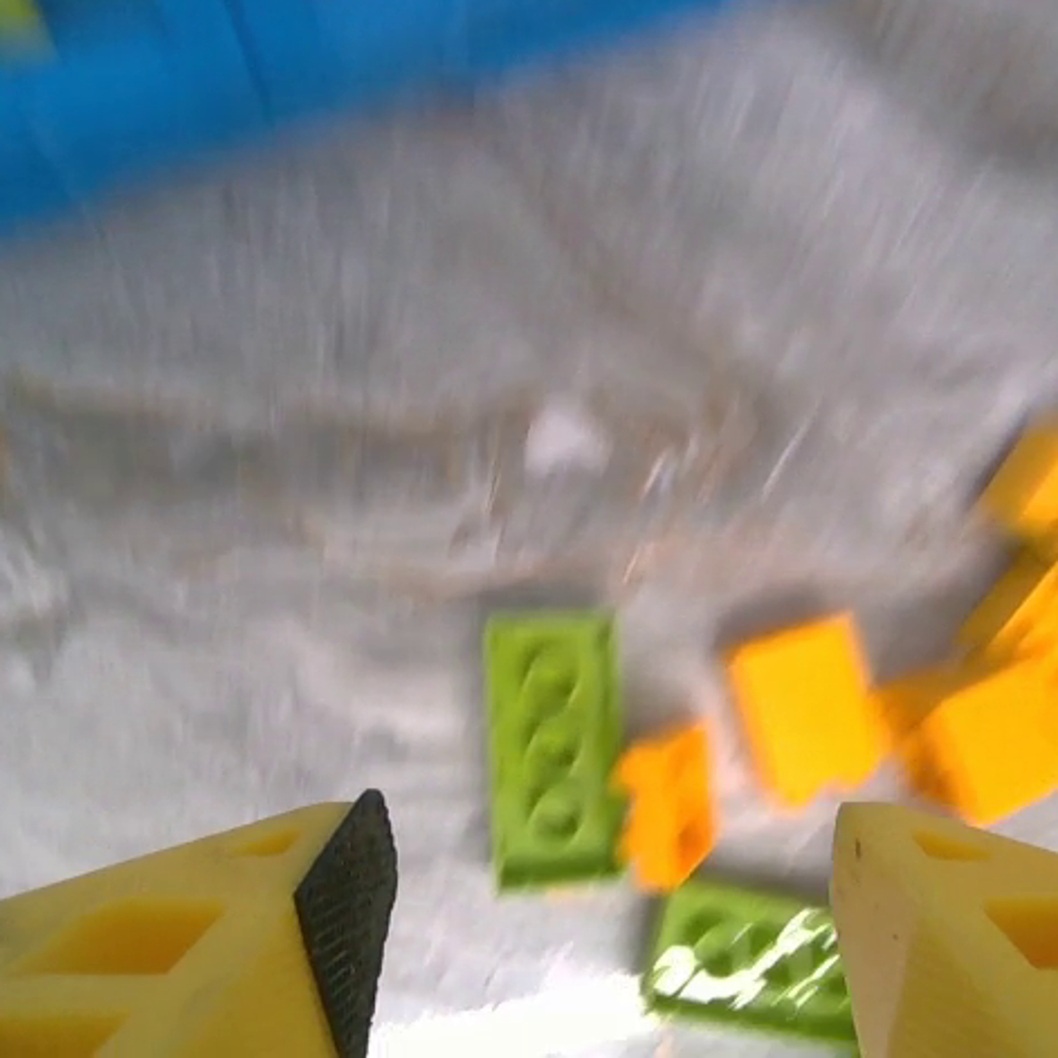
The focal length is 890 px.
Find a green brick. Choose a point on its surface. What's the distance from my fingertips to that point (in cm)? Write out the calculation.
Where the fingertips would meet: at (605, 851), depth: about 9.3 cm
Green brick: at (549, 746), depth: about 21.0 cm
Forward = object depth - fingertip depth = 21.0 - 9.3 = 11.7 cm
Right of the fingertips: about -1.2 cm
Down from the fingertips: about 1.9 cm
Straight-line distance = sqrt(forward^2 + right^2 + down^2) = sqrt(11.7^2 + (-1.2)^2 + 1.9^2) = 11.9 cm
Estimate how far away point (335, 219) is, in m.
0.220
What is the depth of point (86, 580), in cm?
20.5
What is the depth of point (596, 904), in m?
0.221
